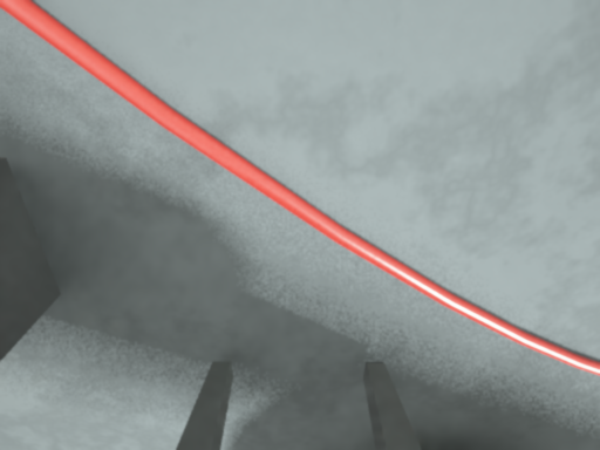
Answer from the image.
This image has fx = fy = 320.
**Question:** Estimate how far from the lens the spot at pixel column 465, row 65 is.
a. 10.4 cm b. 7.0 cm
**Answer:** b

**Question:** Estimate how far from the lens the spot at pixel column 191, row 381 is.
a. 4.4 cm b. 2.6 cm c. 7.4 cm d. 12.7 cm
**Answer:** d

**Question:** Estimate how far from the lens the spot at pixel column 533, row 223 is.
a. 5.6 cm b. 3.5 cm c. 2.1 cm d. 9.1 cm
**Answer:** d

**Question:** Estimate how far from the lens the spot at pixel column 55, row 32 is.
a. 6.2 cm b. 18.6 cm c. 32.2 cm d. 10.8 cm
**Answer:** a

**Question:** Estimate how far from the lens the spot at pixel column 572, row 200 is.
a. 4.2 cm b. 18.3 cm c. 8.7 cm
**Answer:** c

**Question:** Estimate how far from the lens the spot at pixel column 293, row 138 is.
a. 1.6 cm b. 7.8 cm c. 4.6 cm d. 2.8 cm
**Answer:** b

